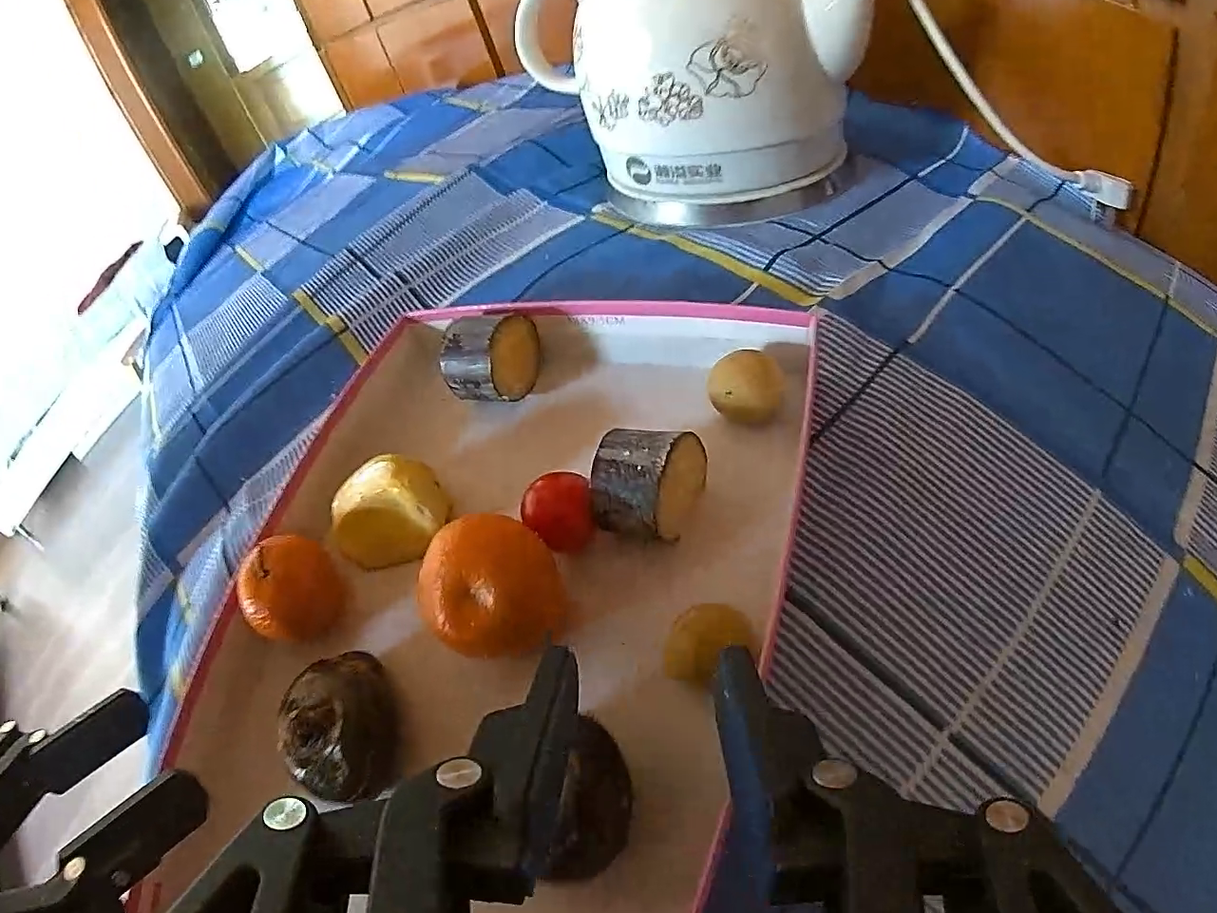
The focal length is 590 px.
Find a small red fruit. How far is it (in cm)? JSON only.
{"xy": [554, 505], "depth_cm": 17.5}
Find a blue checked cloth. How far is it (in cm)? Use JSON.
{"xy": [1103, 557], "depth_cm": 15.2}
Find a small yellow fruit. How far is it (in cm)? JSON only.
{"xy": [390, 505], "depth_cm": 19.0}
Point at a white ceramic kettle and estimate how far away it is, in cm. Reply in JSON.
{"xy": [713, 64], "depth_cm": 21.2}
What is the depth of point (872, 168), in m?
0.299
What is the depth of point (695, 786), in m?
0.142
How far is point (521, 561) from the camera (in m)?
0.155
